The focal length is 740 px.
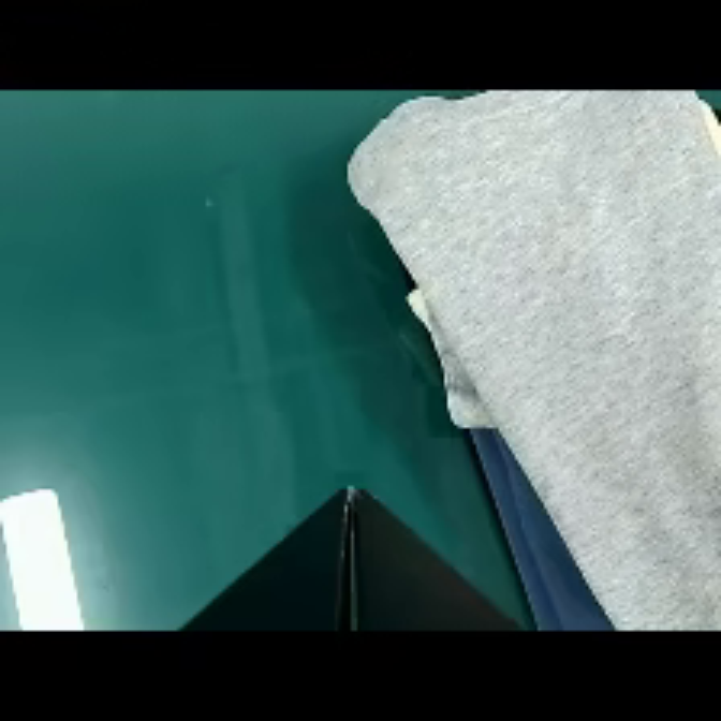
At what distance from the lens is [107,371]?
1.397 ft

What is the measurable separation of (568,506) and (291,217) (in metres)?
0.228

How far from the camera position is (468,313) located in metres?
0.347

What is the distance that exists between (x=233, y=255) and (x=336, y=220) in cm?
6.5

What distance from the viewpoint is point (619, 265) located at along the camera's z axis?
351 mm

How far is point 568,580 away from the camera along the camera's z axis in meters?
0.380

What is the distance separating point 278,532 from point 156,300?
15.2 centimetres

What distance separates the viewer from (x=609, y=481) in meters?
0.345

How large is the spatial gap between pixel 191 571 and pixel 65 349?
147 millimetres

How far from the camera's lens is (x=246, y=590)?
116 mm

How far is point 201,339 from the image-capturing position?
0.430 meters

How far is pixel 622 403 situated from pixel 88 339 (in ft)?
0.948

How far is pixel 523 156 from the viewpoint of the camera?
1.195ft

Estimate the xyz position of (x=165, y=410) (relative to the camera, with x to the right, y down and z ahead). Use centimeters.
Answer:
(-8.4, 0.5, 42.4)

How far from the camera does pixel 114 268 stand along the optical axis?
1.423 ft

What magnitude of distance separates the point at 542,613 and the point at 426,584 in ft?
1.014

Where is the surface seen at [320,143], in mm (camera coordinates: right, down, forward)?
(5, -156, 447)

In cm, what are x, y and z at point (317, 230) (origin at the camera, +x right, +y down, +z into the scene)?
(0.3, -10.2, 44.1)
